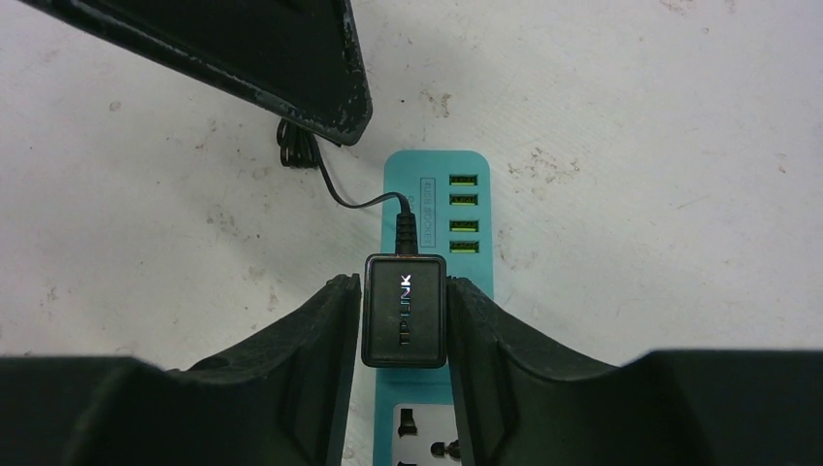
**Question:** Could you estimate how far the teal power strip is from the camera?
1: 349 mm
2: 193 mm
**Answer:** 2: 193 mm

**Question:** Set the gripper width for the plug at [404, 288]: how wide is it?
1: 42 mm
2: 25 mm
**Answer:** 2: 25 mm

